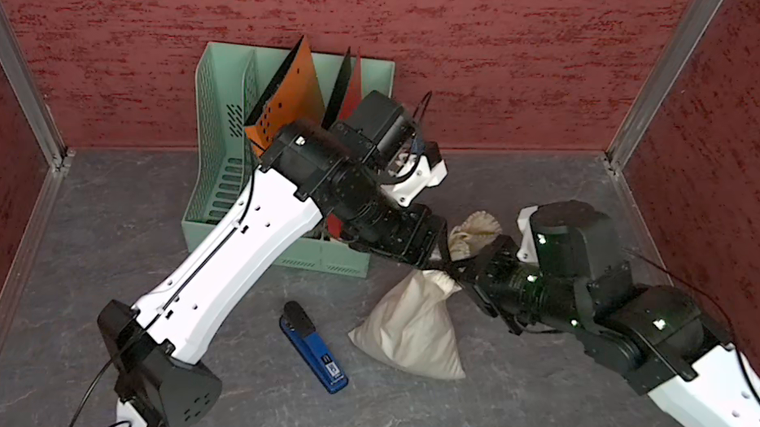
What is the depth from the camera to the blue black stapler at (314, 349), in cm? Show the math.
Actual span ≈ 15.3 cm
Edges: (283, 311), (345, 387)
Span in pixels = √((345 − 283)² + (387 − 311)²) = 98 px
Focal length ≈ 590 px
Distance from the camera = focal length × actual span ÷ span in pixels = 590 × 15.3 ÷ 98 = 92.1 cm
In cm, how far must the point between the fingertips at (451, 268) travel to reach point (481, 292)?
10.2
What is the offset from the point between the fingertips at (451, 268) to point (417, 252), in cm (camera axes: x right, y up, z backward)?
-5.7, 2.6, 8.2
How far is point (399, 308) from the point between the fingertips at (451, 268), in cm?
10.8
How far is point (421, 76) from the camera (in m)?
1.125
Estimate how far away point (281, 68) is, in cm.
92.0
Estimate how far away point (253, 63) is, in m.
1.020
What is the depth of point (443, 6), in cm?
100.5
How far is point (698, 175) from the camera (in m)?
1.030
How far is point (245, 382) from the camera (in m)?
0.920
